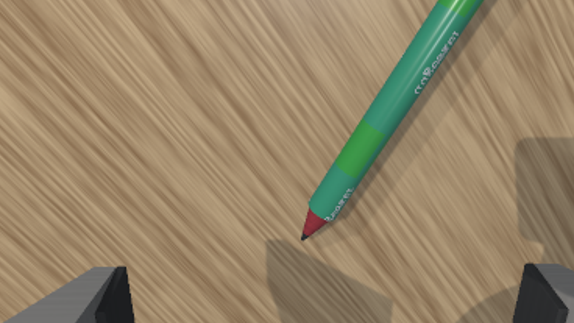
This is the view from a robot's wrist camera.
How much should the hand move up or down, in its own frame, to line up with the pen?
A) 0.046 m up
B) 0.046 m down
A
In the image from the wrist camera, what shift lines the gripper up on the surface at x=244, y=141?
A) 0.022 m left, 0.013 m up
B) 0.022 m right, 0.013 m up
A
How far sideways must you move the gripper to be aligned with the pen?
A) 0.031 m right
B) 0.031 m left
A
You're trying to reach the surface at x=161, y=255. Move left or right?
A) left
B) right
A
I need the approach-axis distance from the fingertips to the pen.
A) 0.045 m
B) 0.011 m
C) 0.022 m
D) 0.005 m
A
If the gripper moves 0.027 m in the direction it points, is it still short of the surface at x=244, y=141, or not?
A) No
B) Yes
B
